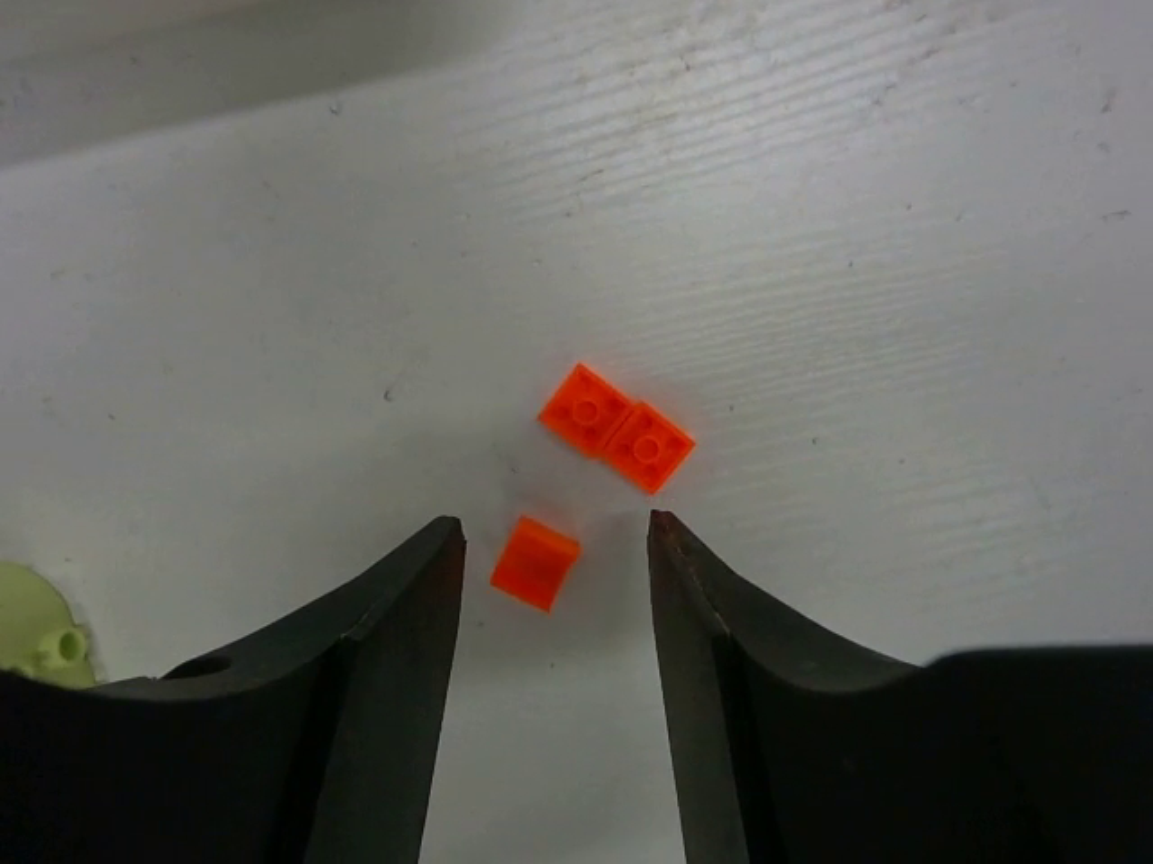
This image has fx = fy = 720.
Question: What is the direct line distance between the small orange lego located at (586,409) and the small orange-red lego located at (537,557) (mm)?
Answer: 37 millimeters

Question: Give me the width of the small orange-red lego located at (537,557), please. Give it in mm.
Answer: 15 millimeters

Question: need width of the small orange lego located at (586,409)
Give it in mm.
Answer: 16 millimeters

